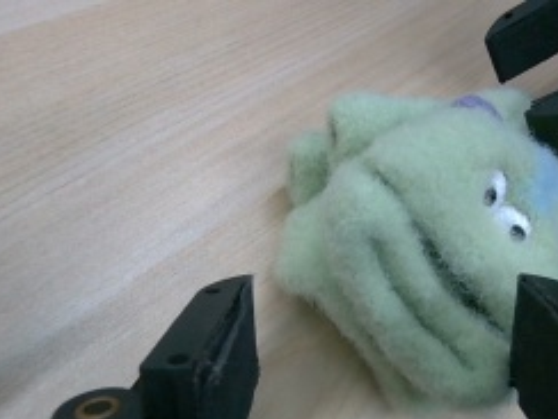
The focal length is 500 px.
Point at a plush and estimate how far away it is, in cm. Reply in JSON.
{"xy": [442, 207], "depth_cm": 11.3}
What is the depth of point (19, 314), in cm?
11.3
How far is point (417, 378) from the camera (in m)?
0.119
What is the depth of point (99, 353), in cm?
11.6
